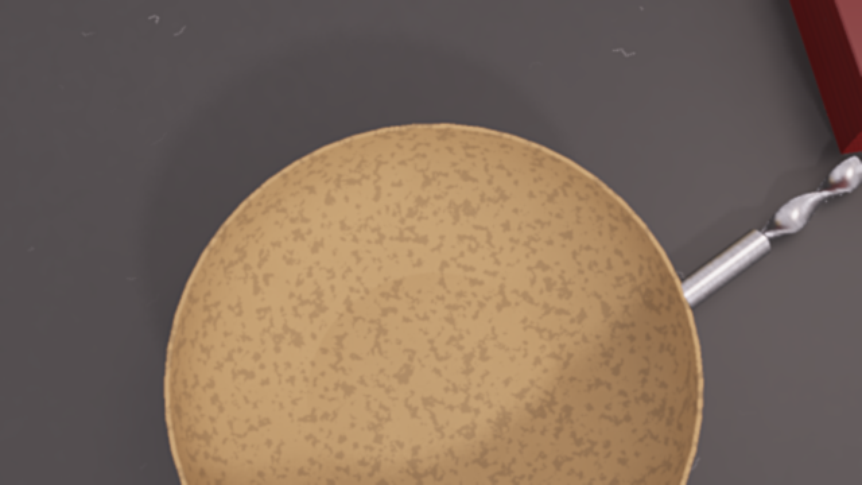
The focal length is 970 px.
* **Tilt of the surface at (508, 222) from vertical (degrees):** 56
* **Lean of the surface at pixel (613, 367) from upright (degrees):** 56
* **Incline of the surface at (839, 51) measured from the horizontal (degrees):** 90
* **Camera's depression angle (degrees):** 70
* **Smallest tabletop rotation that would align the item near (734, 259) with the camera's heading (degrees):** 56
